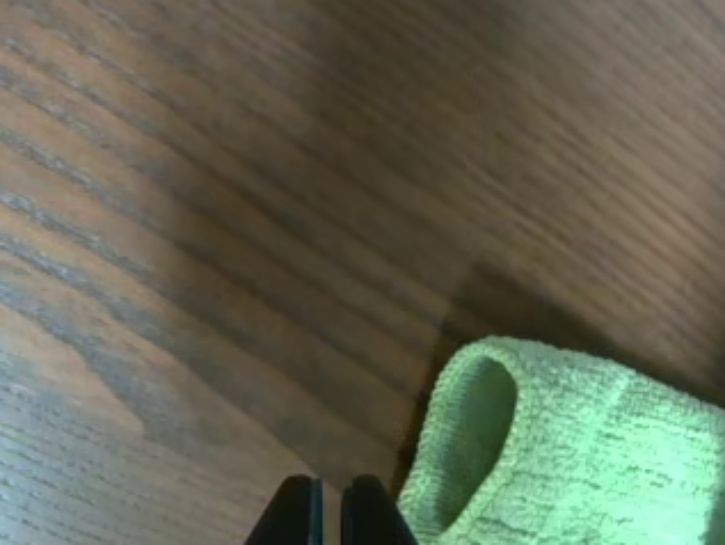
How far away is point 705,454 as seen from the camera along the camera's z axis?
19.7 cm

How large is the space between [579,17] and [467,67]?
0.043 metres

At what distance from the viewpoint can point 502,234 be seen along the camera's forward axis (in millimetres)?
221

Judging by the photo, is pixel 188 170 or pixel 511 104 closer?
pixel 188 170

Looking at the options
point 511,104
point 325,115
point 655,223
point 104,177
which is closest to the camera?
point 104,177

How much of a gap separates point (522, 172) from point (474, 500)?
0.314 ft

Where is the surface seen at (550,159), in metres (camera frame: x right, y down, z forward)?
(0.056, -0.034, 0.227)

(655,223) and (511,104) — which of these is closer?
(511,104)

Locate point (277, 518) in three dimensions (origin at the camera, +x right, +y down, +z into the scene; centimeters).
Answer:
(-0.9, 2.6, 8.1)

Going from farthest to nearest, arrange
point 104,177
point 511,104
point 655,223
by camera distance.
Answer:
1. point 655,223
2. point 511,104
3. point 104,177

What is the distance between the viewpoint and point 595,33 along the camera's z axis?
231 millimetres

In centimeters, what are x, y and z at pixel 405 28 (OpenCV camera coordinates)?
(1.2, -6.8, 20.7)

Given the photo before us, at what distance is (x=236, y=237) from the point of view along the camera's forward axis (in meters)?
0.192

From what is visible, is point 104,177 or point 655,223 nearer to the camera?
point 104,177

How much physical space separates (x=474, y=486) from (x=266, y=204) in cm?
9.4

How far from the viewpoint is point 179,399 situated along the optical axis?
18.8cm

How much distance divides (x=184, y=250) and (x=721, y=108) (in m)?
0.184

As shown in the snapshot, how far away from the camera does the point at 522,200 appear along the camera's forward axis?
224 millimetres

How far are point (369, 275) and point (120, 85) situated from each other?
0.082m

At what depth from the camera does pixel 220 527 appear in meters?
0.194

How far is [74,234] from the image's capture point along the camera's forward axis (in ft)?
0.580

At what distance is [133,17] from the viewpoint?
18.0cm

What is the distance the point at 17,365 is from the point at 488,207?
0.134 meters
